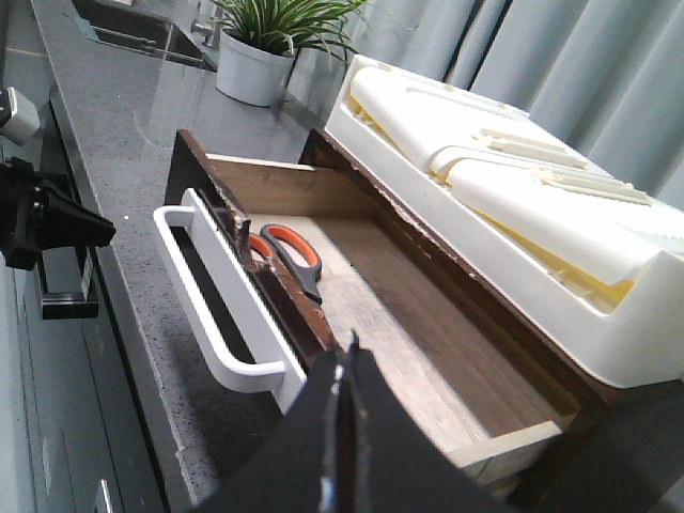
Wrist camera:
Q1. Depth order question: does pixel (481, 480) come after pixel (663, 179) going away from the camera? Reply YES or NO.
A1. NO

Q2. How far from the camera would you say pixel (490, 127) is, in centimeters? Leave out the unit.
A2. 47.6

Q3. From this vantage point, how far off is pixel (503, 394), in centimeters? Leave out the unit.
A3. 37.5

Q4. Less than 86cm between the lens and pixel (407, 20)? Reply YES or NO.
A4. NO

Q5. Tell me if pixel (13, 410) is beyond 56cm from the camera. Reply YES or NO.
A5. YES

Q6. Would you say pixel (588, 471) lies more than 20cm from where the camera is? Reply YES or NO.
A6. YES

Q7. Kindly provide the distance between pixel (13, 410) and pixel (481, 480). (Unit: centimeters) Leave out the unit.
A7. 124.8

